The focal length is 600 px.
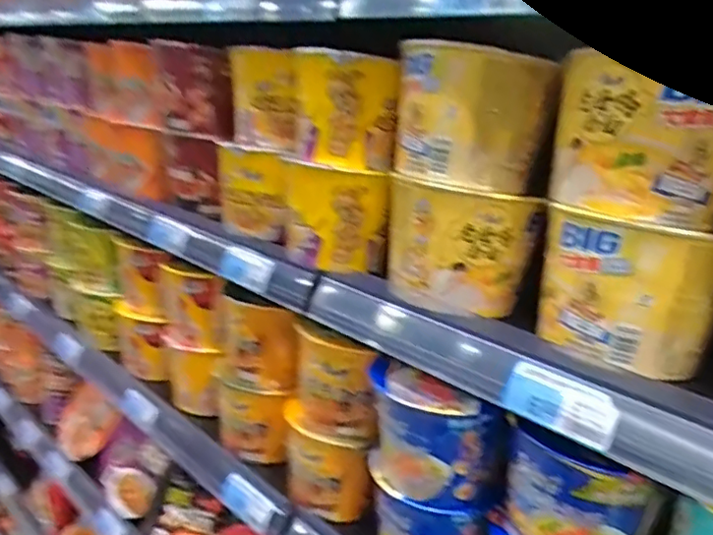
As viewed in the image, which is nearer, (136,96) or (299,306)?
(299,306)

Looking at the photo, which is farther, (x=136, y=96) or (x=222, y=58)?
(x=136, y=96)

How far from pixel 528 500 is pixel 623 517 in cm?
6.8

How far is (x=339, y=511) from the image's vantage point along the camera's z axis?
64.3 centimetres

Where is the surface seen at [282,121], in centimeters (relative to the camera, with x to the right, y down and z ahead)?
(-8.3, -16.4, 67.0)

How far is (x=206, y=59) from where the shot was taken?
27.12 inches

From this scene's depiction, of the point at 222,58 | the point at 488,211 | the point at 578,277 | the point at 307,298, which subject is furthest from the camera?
the point at 222,58

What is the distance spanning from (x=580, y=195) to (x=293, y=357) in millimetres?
370

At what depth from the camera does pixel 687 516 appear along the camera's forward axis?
15.51 inches

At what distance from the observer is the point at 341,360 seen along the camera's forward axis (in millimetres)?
595

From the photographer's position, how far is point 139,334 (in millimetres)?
900

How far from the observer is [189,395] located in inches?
32.58

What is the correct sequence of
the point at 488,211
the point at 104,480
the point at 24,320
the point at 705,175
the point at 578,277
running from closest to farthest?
the point at 705,175, the point at 578,277, the point at 488,211, the point at 104,480, the point at 24,320

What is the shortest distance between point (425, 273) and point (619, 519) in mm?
234

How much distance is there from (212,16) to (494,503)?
0.545 metres

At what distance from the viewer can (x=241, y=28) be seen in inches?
25.39

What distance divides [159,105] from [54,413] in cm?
76.9

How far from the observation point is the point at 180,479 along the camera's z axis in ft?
3.010

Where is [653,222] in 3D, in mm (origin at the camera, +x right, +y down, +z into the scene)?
(197, -30, 397)

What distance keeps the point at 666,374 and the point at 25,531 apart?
4.763 ft

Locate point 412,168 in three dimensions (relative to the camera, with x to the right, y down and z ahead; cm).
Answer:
(4.7, -8.3, 50.1)

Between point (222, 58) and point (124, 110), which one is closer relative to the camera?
point (222, 58)

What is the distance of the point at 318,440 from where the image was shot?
62.1 cm
